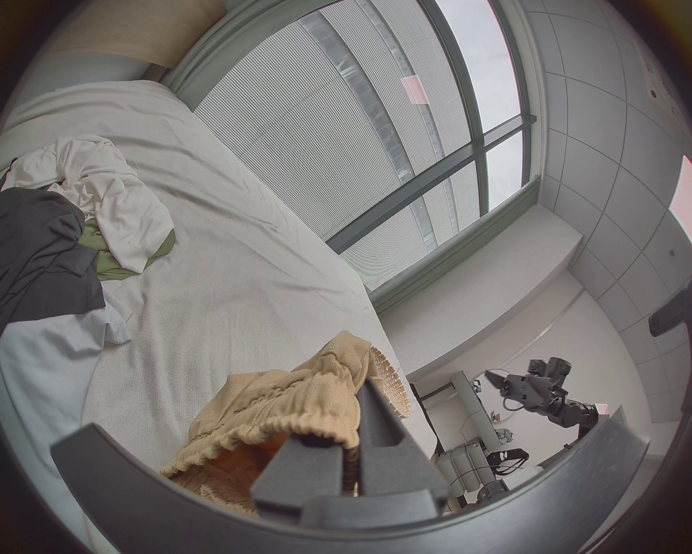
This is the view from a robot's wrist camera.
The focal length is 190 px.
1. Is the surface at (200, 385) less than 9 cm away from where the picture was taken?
No
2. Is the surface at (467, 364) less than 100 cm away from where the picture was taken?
No
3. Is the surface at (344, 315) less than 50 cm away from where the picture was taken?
No
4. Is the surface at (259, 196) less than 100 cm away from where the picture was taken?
Yes
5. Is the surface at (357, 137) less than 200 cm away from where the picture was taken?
Yes
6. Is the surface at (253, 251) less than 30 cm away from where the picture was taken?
No
